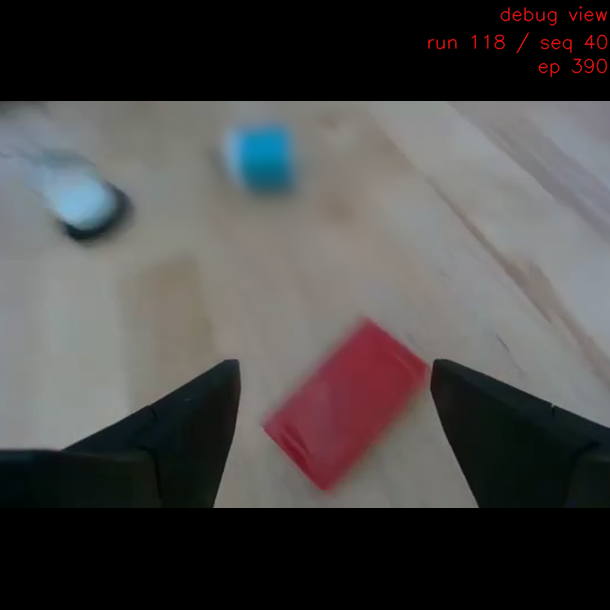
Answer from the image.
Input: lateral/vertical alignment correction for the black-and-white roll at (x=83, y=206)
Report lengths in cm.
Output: left 14.1; up 3.7
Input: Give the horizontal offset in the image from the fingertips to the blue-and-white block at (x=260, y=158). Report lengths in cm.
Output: left 3.2
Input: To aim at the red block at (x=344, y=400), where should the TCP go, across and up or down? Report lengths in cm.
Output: right 0.7; down 2.5
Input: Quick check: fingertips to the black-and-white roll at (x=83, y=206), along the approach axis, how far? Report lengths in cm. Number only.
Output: 13.1
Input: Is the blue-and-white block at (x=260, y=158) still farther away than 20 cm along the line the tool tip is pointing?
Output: No.
